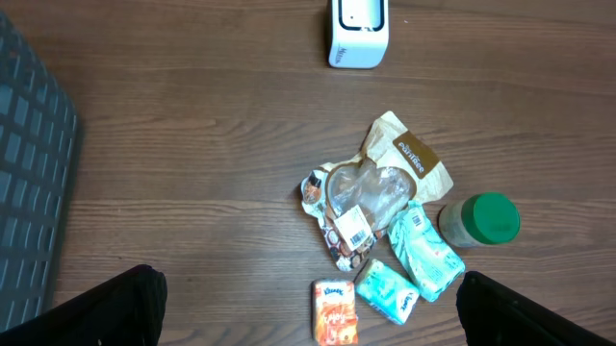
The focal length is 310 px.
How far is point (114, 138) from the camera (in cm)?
43.5
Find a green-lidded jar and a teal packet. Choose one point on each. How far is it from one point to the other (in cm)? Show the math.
Green-lidded jar: pixel (479, 219), depth ~ 38.8 cm
Teal packet: pixel (433, 264), depth ~ 42.1 cm
Difference in the image plane ~ 8.0 cm
Depth difference = 42.1 - 38.8 = 3.3 cm
Total distance = sqrt(difference in the image plane**2 + depth difference**2) = sqrt(8.0**2 + 3.3**2) = 8.7 cm
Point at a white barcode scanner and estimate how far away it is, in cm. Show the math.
Pixel: (358, 20)
Edge pixels: (328, 34), (388, 34)
Size in the image = 388 - 328 = 60 px
Actual size ~ 9.3 cm
Distance from the camera = focal length * actual size / size in the image = 310 * 9.3 / 60 = 48.0 cm
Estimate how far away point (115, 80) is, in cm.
46.1
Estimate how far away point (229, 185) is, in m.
0.440
